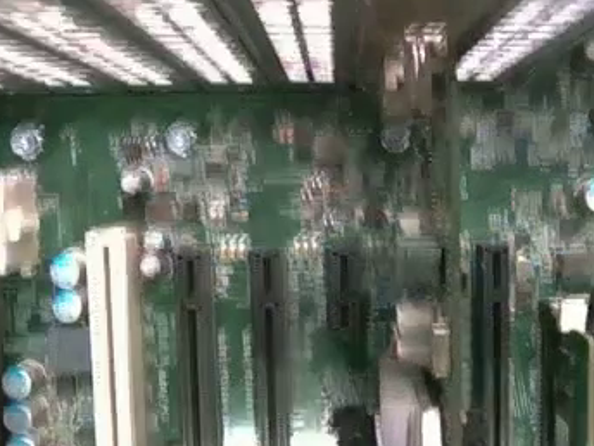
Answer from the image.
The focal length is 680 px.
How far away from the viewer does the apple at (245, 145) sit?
No apple in view, so I can't say.
What's the z-distance of the spot at (398, 18) from the camera?
~0.109 m.
Between the spot at (339, 258) and the spot at (411, 52), how far is it?
~0.067 m.
Which is the more faraway one, the spot at (61, 52) or the motherboard at (342, 254)?
The motherboard at (342, 254).
